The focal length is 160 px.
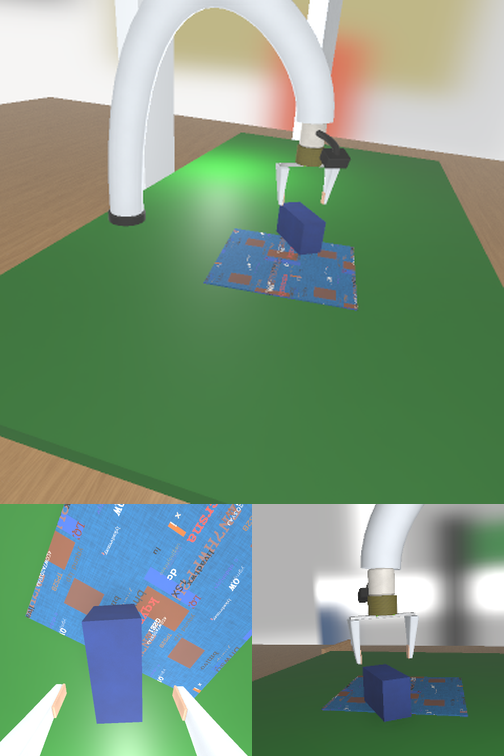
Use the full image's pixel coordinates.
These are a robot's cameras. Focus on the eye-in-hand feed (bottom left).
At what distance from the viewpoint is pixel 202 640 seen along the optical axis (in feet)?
0.800

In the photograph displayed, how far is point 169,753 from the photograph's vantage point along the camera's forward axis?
32.6 cm

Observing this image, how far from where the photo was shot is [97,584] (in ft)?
0.696

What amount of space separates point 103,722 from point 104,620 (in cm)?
12.6

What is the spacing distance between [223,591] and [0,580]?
0.958 ft

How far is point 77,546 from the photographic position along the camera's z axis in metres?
0.197

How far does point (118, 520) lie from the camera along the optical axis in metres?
0.191

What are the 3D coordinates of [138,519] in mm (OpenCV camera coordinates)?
(14, -125, 192)

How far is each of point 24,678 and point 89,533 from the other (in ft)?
0.781

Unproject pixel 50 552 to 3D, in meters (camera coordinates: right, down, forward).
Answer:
(-0.092, -0.094, 0.198)

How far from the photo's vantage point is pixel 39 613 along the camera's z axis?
0.221 metres

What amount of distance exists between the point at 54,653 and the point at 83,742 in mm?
200

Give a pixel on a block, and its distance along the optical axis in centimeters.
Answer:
[115,662], 16.3 centimeters

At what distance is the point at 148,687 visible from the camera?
27.1 centimetres

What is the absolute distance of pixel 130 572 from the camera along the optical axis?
0.687 ft
